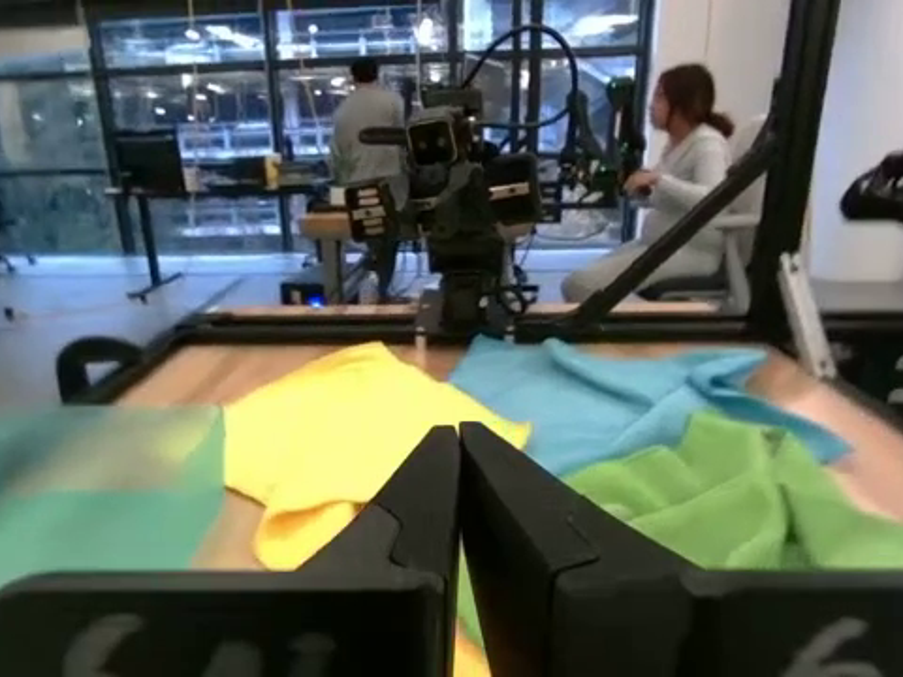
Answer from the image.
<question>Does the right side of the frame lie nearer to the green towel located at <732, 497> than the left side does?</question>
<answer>yes</answer>
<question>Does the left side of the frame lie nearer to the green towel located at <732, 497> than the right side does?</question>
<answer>no</answer>
